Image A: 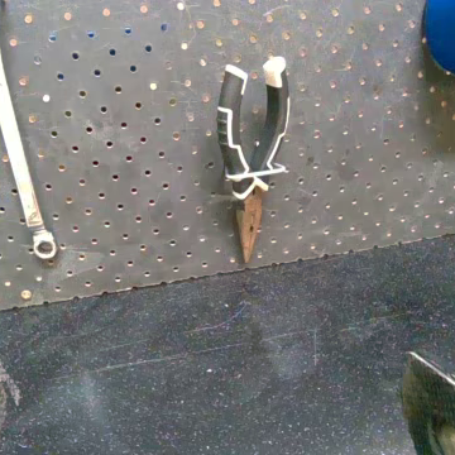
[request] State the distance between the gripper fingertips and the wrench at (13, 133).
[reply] 10.0 in
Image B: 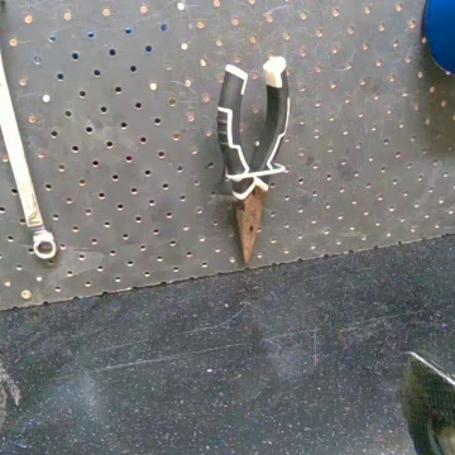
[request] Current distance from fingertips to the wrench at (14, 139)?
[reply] 10.0 in
